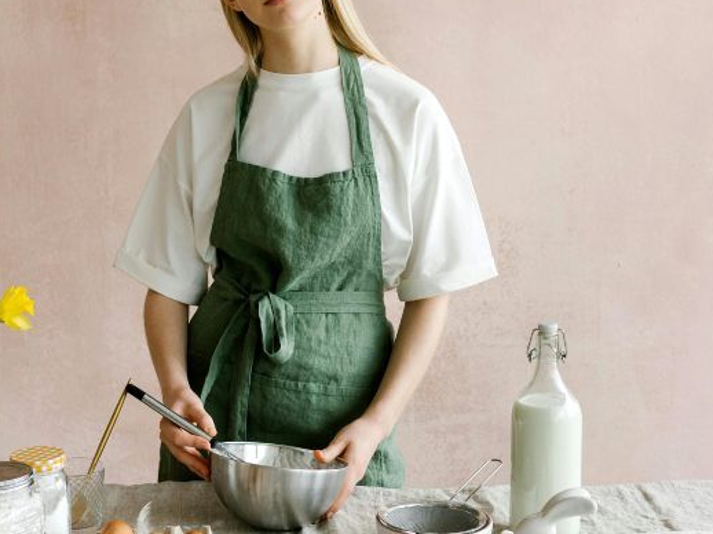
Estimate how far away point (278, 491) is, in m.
1.26
